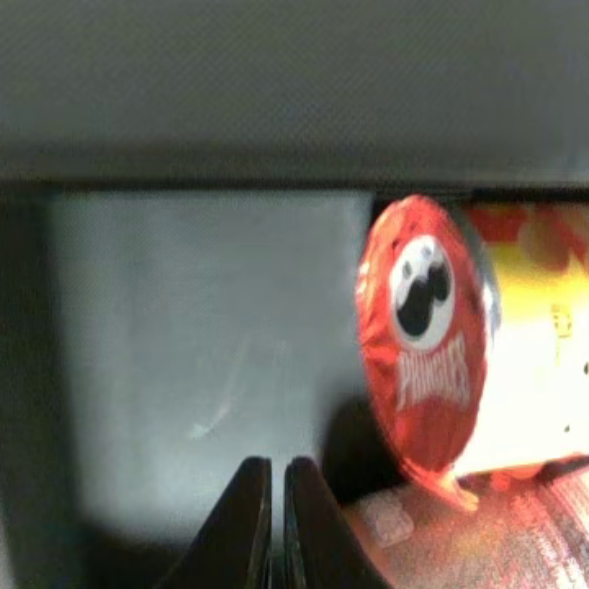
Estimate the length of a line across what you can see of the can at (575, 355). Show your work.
True size ≈ 5.7 cm
Opposite edges: (575, 205), (575, 455)
Apparent size = 455 − 205 = 250 px
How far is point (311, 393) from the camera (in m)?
0.174
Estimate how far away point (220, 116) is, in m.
0.071
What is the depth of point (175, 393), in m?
0.164
